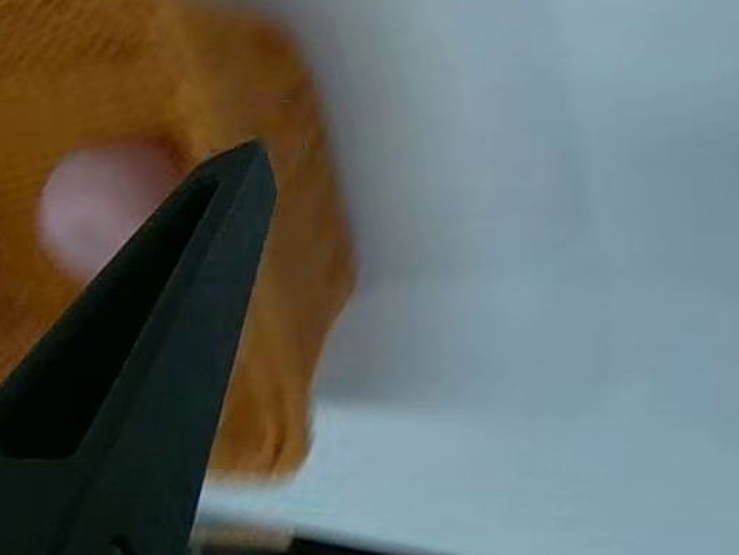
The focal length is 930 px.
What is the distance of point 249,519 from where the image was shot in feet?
1.667

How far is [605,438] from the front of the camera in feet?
1.179

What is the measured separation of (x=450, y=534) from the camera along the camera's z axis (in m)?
0.424

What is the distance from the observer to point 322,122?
0.374 m

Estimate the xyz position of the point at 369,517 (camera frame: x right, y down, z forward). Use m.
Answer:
(0.002, 0.112, 0.448)

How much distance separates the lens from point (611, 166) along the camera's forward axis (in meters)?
0.317

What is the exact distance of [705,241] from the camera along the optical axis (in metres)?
0.307

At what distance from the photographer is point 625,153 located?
31.3 centimetres

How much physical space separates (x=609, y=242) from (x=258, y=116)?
0.436 ft

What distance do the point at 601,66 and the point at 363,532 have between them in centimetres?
25.6

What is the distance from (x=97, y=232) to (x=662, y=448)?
23.0 centimetres

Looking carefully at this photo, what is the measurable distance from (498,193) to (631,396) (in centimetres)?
9.3

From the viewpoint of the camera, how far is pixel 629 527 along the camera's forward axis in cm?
36.8

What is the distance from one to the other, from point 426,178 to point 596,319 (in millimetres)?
86

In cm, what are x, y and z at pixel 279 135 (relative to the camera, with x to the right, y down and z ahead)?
(-3.1, -5.2, 34.2)

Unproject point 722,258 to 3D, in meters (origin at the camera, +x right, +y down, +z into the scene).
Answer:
(0.123, -0.006, 0.307)

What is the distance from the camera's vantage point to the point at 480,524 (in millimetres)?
411

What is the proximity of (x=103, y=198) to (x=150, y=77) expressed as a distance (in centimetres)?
6.9
